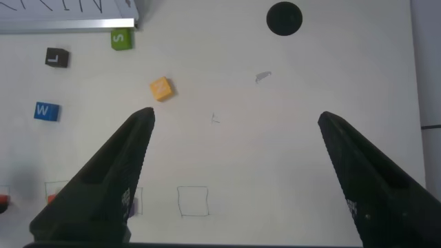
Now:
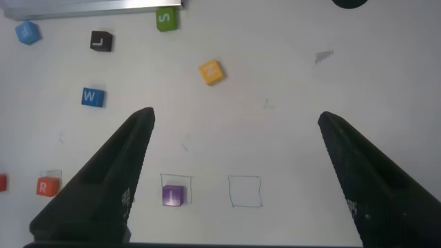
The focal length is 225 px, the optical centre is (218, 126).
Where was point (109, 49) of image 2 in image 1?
[65, 66]
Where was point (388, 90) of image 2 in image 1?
[317, 107]
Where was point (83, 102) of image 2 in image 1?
[35, 117]
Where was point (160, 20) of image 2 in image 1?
[115, 40]
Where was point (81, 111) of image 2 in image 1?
[34, 126]
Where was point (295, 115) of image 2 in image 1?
[239, 129]
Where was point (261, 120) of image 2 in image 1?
[208, 134]
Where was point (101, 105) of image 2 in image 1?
[55, 119]
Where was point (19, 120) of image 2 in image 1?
out of view
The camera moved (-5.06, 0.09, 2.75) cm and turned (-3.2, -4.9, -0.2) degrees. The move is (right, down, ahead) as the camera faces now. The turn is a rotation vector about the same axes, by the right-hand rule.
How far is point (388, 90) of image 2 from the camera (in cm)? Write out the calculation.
Match in image 1: (317, 107)
Lens distortion: small
Corrected for the turn = (317, 107) rotated by (3.2, 4.9, 0.2) degrees = (342, 94)
Shift in x = 342 - 388 = -46 px
Pixels from centre = 342 - 218 = 124 px
Depth = (focal length · move right - pixels from centre · move ahead) / shift = (225 · (-5.06) - 124 · 2.75) / (-46) = (-1138.5 - 341) / (-46) = -1479.5 / (-46) = 32.2 cm
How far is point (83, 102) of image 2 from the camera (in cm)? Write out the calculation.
Match in image 1: (35, 117)
Lens distortion: small
Corrected for the turn = (35, 117) rotated by (3.2, 4.9, 0.2) degrees = (64, 105)
Shift in x = 64 - 83 = -19 px
Pixels from centre = 64 - 218 = -154 px
Depth = (focal length · move right - pixels from centre · move ahead) / shift = (225 · (-5.06) - (-154) · 2.75) / (-19) = (-1138.5 - (-423.5)) / (-19) = -715 / (-19) = 37.6 cm
